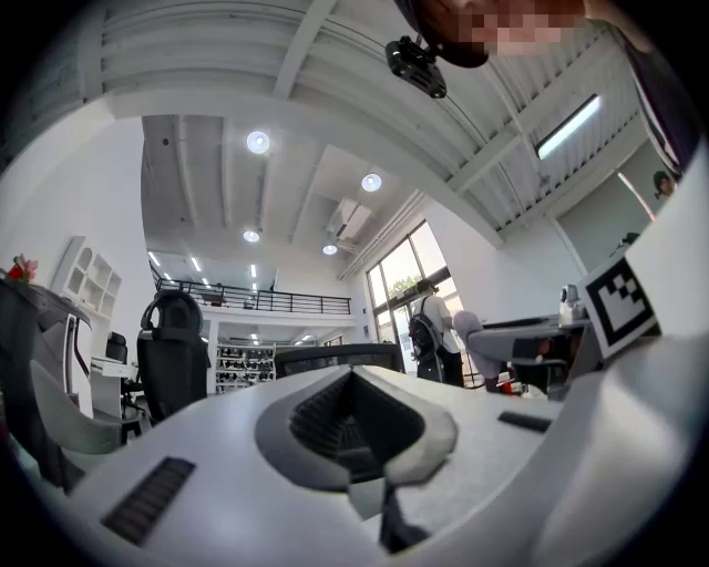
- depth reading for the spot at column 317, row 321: 5.78 metres
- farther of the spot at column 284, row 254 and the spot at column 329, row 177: the spot at column 284, row 254
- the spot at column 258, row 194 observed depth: 4.32 metres
